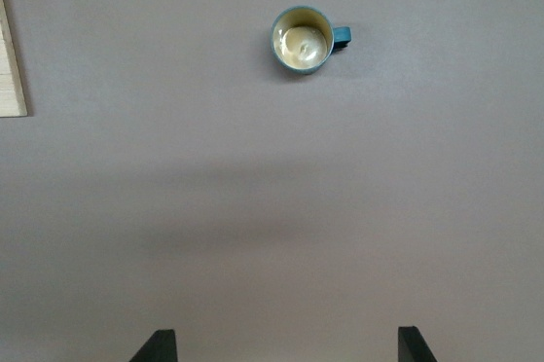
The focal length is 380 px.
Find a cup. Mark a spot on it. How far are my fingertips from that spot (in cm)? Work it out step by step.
Where the fingertips would meet: pixel (288, 333), depth ≈ 16.4 cm
Cup: pixel (304, 38), depth ≈ 57.7 cm
Forward = object depth − fingertip depth = 57.7 − 16.4 = 41.3 cm
Right of the fingertips ≈ -0.4 cm
Down from the fingertips ≈ -30.2 cm
Straight-line distance = √(forward² + right² + down²) = √(41.3² + (-0.4)² + (-30.2)²) = 51.2 cm
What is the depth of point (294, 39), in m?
0.575
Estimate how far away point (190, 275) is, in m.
0.668
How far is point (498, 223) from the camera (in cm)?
64.4
